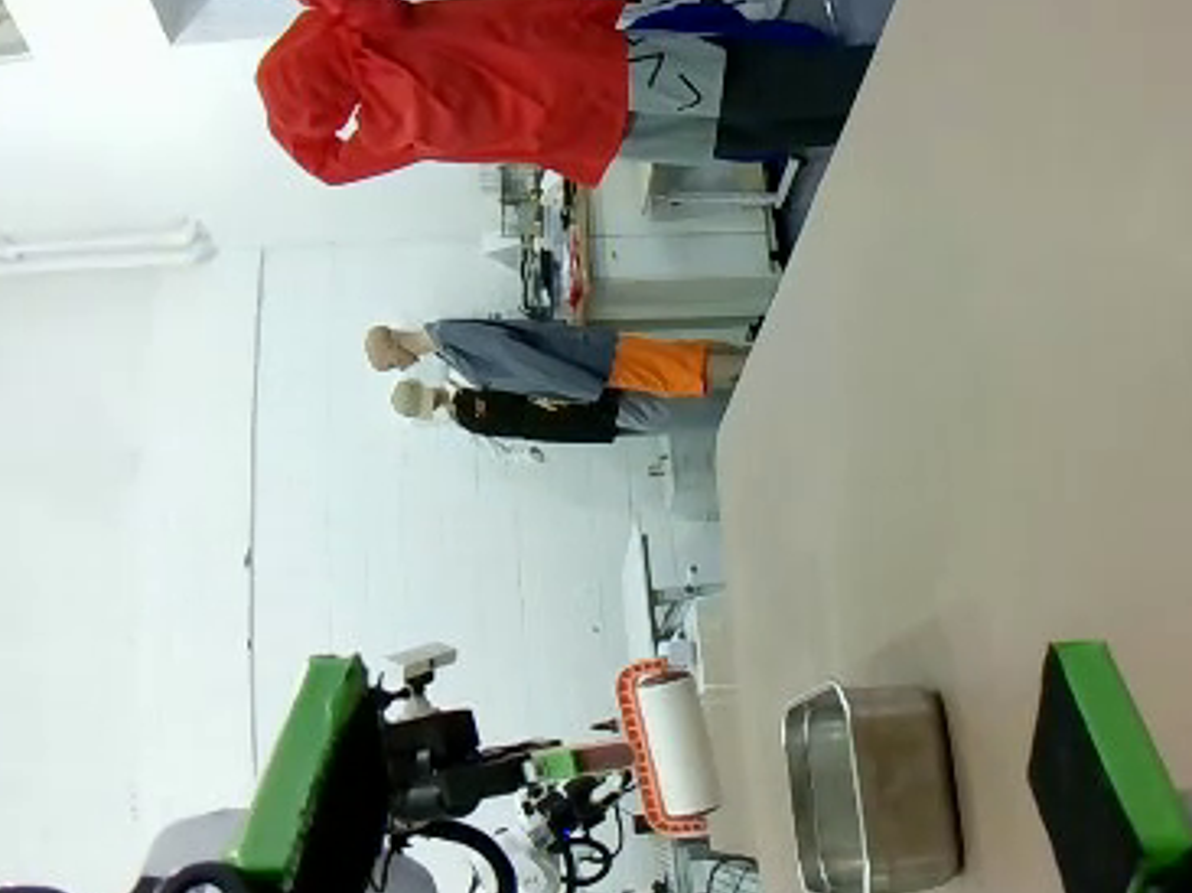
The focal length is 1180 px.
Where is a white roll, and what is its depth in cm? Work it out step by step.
Location: (672, 718)
Endpoints: (662, 674), (695, 814)
Size in the image = sqrt((695 - 662)^2 + (814 - 674)^2) = 144 px
Physical size: about 10.6 cm
Distance = focal length * physical size / size in the image = 1180 * 10.6 / 144 = 86.9 cm
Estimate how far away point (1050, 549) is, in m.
0.484
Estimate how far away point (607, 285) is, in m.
4.959
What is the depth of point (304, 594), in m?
5.317
